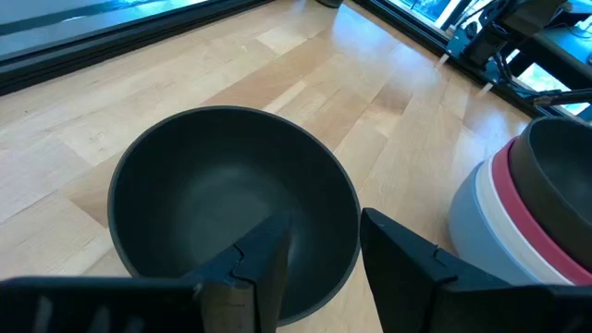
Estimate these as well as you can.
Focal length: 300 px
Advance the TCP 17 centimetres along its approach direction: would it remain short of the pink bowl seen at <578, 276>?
no
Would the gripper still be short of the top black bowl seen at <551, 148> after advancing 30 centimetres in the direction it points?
no
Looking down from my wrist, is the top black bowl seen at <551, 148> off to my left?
no
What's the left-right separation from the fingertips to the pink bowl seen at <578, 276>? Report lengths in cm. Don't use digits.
eighteen centimetres right
